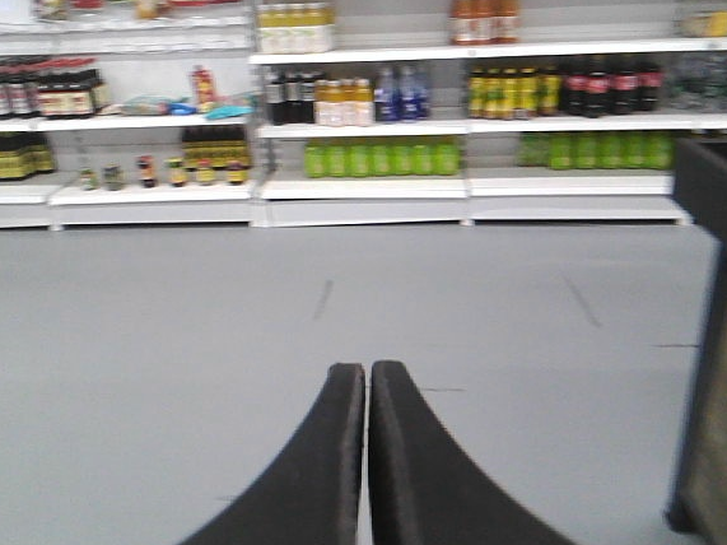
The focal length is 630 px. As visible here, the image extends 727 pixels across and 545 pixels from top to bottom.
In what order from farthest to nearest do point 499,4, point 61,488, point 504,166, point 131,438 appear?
point 504,166
point 499,4
point 131,438
point 61,488

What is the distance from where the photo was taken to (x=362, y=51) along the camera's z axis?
8.392ft

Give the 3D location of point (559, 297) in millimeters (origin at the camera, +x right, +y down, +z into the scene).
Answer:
(652, 83, 2107)

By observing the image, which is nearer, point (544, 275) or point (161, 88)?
point (544, 275)

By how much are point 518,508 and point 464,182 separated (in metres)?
2.748

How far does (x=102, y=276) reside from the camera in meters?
2.366

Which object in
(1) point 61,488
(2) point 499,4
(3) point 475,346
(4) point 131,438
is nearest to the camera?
(1) point 61,488

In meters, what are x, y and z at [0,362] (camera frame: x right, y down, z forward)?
(-1.063, 0.262, 1.869)

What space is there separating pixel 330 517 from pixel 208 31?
303.6cm

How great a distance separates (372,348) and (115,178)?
5.212ft

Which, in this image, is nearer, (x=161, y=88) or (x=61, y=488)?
(x=61, y=488)

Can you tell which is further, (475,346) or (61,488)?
(475,346)

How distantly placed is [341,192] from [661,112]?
140.3 centimetres

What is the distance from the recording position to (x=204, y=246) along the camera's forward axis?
102.13 inches

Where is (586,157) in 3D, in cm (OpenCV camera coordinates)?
(98.7, -51.3, 279.2)

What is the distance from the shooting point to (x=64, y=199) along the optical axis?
2.768 m

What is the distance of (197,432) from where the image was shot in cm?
155.3

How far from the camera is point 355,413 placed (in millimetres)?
96

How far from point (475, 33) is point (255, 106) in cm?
101.6

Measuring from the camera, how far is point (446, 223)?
2730 mm

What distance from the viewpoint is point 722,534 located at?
3.451ft

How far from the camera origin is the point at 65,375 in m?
1.796

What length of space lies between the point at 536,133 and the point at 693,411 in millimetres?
1894
